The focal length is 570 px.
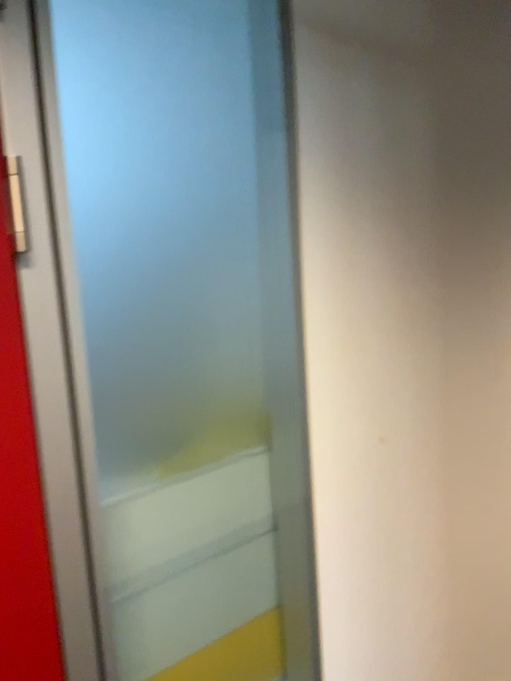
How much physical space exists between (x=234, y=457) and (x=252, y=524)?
0.15 metres

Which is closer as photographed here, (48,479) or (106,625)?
(48,479)

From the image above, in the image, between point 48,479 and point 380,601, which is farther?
point 380,601

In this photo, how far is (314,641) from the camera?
3.87 ft

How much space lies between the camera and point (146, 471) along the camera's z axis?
3.39ft

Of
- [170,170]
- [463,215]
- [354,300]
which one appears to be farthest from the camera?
[463,215]

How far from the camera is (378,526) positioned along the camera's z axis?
131 centimetres

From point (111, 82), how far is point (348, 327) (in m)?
0.63

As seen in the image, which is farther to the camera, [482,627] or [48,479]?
[482,627]

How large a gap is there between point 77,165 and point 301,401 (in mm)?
605

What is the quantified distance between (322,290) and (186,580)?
61 cm

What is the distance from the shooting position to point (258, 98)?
1079 mm

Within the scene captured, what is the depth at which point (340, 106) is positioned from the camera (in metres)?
1.13

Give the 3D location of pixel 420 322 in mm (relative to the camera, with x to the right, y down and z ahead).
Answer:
(397, -27, 1371)

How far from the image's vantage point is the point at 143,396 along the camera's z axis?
1.00 meters

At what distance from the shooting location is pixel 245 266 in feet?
3.64

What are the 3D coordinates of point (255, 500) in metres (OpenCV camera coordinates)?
(0.00, 0.34, 1.17)

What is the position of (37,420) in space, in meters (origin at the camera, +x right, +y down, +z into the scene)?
(-0.30, 0.12, 0.78)

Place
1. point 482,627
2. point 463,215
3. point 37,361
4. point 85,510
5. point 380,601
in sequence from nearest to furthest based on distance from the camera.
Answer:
point 37,361, point 85,510, point 380,601, point 463,215, point 482,627

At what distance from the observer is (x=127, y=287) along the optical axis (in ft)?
3.18

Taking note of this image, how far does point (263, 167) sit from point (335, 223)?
18 cm

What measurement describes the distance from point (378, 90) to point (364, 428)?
71 centimetres

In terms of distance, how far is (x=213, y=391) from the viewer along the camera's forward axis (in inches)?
43.3
